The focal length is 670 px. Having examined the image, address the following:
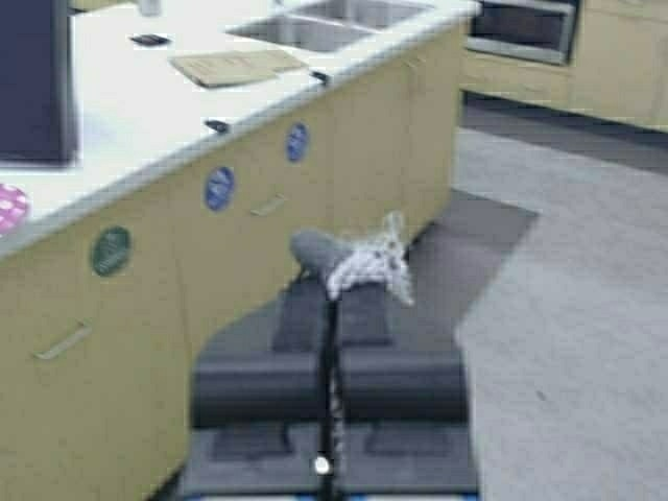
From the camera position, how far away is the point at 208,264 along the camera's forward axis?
1.407 m

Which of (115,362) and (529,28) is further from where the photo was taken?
(529,28)

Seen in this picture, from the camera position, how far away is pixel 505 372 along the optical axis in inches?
77.36

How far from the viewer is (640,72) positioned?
3.272 meters

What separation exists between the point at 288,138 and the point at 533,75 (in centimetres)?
236.7

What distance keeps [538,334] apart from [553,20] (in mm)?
1978

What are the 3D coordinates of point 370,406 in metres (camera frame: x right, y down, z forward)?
(0.001, 0.029, 0.109)

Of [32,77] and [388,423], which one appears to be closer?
[388,423]

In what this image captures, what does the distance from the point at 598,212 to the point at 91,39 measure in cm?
204.1

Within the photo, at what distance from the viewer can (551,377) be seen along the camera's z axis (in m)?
1.953

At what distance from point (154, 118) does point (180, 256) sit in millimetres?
277

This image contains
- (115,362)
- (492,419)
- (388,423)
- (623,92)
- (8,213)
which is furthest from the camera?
(623,92)

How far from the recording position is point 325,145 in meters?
1.696

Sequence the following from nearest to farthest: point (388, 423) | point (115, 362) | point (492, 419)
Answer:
point (388, 423) < point (115, 362) < point (492, 419)

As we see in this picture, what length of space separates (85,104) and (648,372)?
1698 mm

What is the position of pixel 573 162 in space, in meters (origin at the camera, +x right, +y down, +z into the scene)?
(1.005, -0.332, 3.196)

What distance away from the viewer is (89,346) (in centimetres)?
117.2

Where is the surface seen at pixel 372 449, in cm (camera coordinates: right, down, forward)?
(0.1, 3.4, 10.3)

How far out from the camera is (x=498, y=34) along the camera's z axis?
3.627m

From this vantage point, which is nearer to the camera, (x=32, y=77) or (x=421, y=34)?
(x=32, y=77)

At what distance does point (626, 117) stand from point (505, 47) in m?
0.743

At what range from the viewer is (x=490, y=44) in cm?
366.2

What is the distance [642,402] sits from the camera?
1878 mm
